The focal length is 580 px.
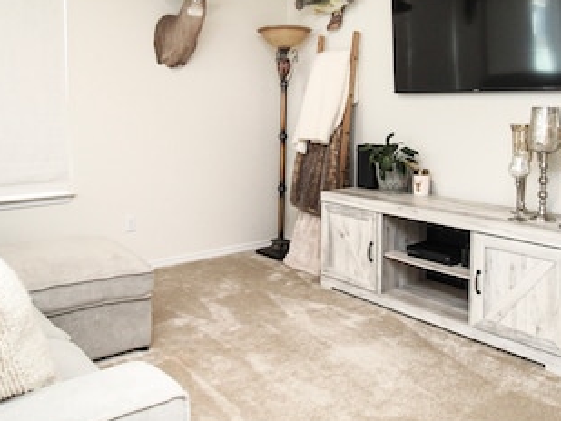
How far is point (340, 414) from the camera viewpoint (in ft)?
7.66

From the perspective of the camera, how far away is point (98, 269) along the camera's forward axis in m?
2.71

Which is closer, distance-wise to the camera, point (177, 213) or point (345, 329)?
point (345, 329)

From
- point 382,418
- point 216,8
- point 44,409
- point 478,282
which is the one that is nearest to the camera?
point 44,409

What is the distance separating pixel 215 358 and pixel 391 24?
8.17 feet

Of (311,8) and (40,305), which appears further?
(311,8)

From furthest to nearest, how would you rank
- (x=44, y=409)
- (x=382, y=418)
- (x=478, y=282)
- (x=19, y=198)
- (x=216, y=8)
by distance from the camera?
1. (x=216, y=8)
2. (x=19, y=198)
3. (x=478, y=282)
4. (x=382, y=418)
5. (x=44, y=409)

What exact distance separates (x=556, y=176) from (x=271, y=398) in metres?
1.94

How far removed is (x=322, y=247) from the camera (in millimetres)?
3904

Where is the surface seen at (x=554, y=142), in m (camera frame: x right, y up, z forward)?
(1.35, 0.34, 2.92)

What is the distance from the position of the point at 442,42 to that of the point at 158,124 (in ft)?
6.51

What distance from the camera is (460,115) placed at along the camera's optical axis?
362 cm

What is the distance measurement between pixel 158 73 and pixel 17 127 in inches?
41.1

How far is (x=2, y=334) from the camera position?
3.58ft

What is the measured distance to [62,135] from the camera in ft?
12.1

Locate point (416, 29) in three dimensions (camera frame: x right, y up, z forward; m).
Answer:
(0.87, 1.16, 3.69)

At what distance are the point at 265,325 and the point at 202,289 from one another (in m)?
0.71

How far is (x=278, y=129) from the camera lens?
482cm

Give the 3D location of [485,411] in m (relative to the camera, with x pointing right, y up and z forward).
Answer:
(0.80, -0.78, 2.40)

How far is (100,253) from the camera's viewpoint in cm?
290

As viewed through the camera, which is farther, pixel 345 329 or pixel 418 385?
pixel 345 329

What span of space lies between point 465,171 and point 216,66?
1.96 m

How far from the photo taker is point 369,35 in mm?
4089
